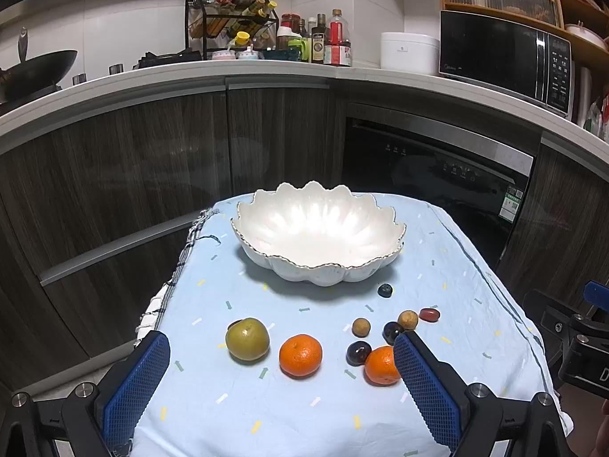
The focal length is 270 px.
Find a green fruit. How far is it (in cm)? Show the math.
Location: (246, 336)
Edges: (227, 348), (267, 332)
Size in pixels = sqrt((267 - 227)**2 + (348 - 332)**2) = 43 px
Real size ~ 4.7 cm
Distance from the camera = focal length * real size / size in pixels = 270 * 4.7 / 43 = 29.5 cm
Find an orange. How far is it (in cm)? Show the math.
Location: (300, 352)
Edges: (279, 355), (322, 355)
Size in pixels = 322 - 279 = 43 px
Real size ~ 4.5 cm
Distance from the camera = focal length * real size / size in pixels = 270 * 4.5 / 43 = 28.3 cm
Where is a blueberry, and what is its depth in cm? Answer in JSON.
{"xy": [357, 352], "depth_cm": 28.0}
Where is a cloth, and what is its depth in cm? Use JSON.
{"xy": [224, 431], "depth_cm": 22.2}
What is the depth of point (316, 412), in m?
0.240
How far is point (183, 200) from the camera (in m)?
0.664
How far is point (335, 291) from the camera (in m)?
0.392
